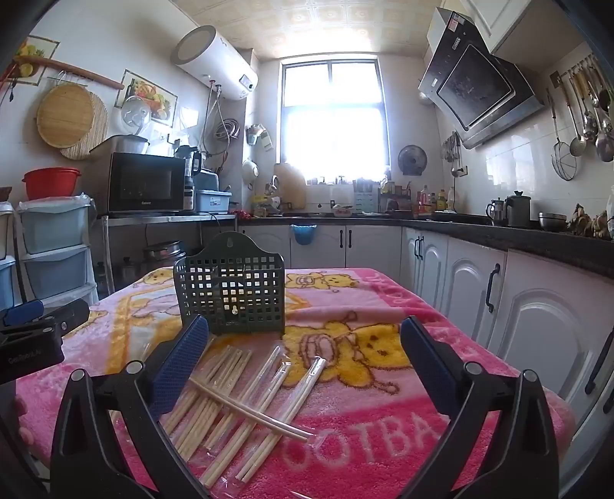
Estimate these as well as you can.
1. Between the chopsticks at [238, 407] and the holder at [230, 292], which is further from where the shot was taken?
the holder
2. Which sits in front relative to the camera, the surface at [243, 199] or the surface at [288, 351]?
the surface at [288, 351]
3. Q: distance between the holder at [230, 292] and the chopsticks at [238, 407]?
19.2 cm
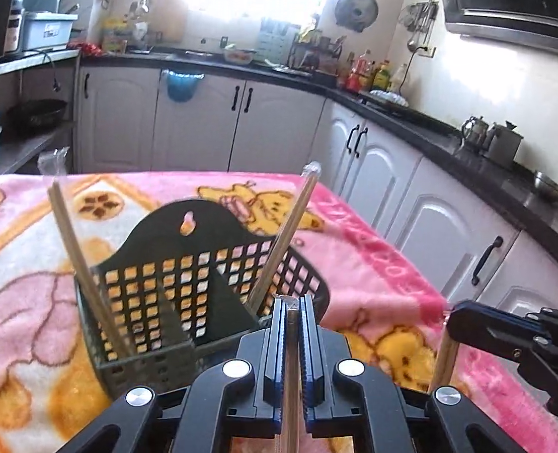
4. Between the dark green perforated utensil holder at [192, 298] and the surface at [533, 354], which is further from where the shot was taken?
the dark green perforated utensil holder at [192, 298]
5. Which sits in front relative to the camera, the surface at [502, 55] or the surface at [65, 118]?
the surface at [502, 55]
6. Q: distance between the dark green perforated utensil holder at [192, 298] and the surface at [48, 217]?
32.7 cm
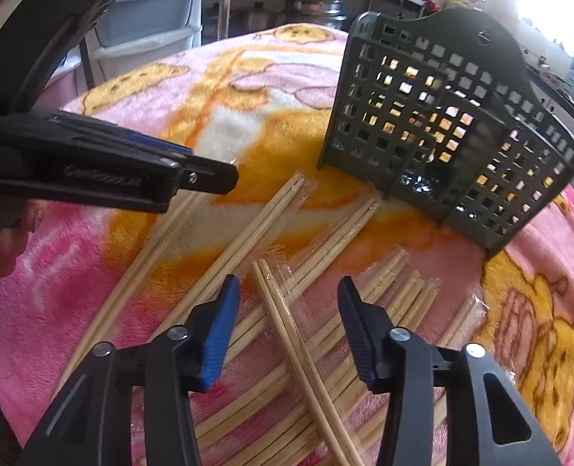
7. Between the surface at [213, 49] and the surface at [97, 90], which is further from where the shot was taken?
the surface at [213, 49]
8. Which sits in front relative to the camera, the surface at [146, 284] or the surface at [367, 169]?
the surface at [146, 284]
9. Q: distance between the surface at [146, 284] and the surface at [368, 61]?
18.2 cm
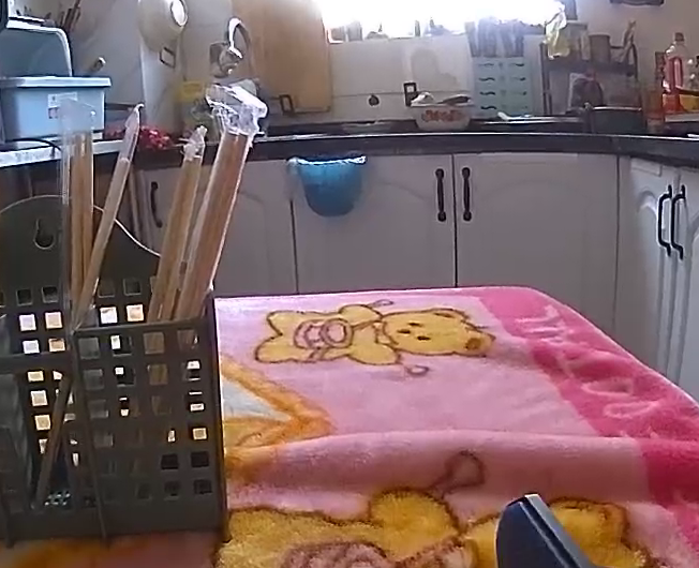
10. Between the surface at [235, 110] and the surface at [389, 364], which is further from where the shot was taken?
the surface at [389, 364]
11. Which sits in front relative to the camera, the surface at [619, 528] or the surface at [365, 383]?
the surface at [619, 528]
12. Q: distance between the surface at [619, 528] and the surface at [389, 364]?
26.1 cm
